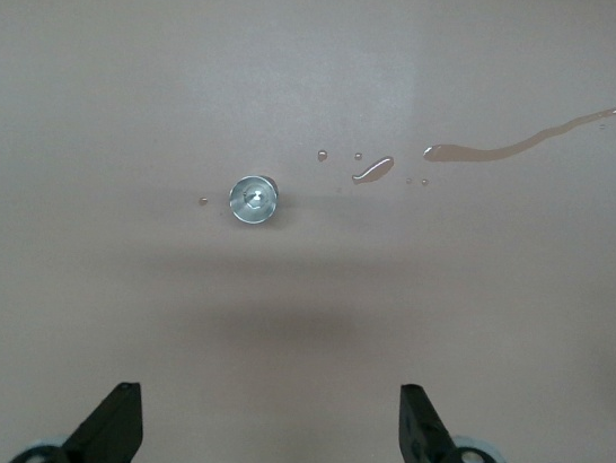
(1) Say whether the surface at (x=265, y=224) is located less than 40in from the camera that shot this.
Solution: Yes.
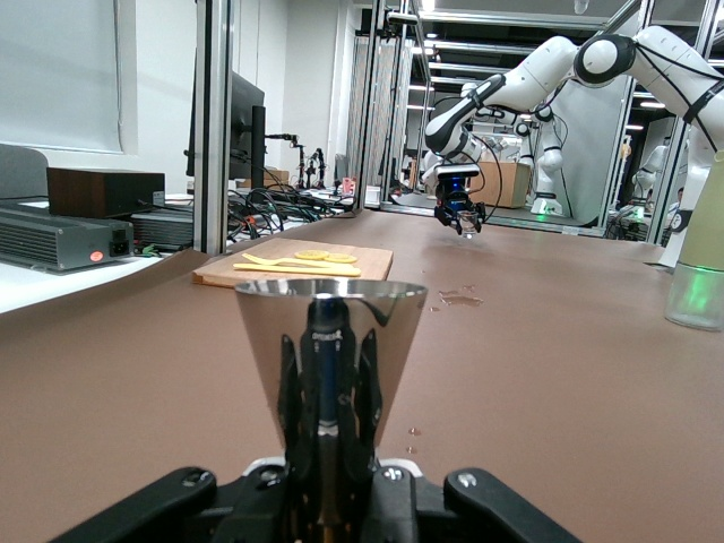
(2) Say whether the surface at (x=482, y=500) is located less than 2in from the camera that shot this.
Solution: No.
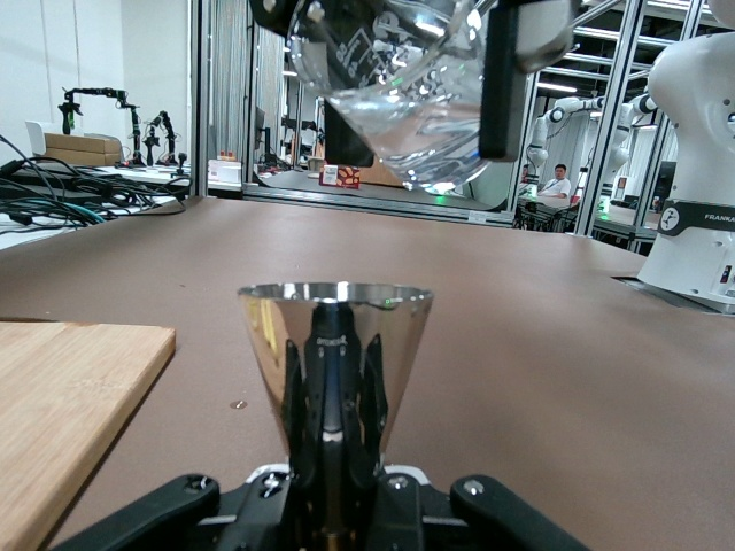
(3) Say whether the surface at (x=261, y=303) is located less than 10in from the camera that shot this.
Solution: Yes.
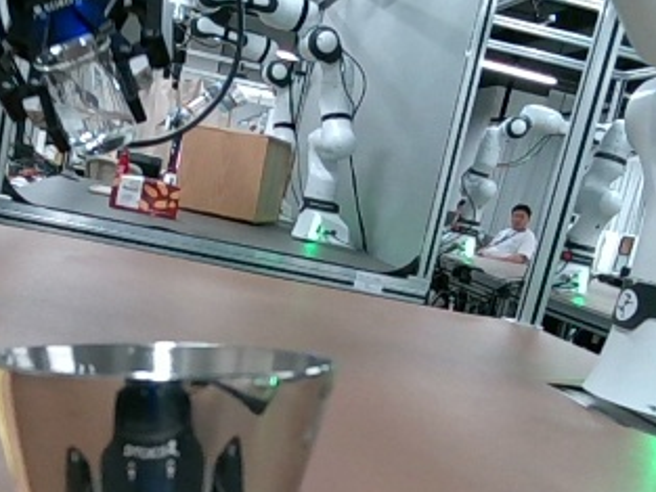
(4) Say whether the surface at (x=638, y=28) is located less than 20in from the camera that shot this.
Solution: No.
